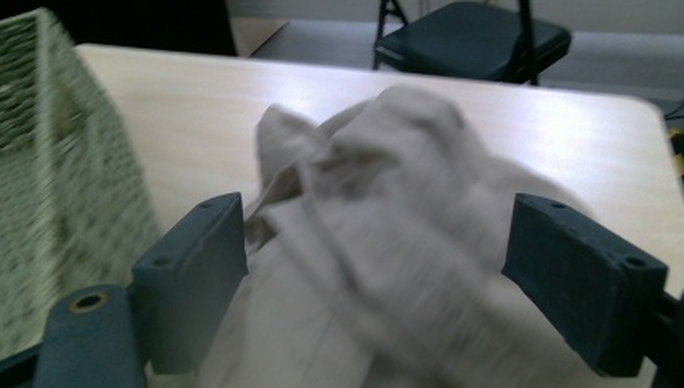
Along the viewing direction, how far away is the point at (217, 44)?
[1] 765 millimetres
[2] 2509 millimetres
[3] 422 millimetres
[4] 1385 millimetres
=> [4] 1385 millimetres
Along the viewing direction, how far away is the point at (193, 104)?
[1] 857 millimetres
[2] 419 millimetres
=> [2] 419 millimetres
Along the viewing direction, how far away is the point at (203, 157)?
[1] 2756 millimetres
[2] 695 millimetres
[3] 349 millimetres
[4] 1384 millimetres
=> [3] 349 millimetres
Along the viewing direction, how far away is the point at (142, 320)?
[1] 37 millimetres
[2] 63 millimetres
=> [2] 63 millimetres
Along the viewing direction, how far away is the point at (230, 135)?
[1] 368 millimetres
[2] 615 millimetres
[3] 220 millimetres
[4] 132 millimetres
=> [1] 368 millimetres
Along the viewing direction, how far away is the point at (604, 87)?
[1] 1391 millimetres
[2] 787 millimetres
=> [1] 1391 millimetres
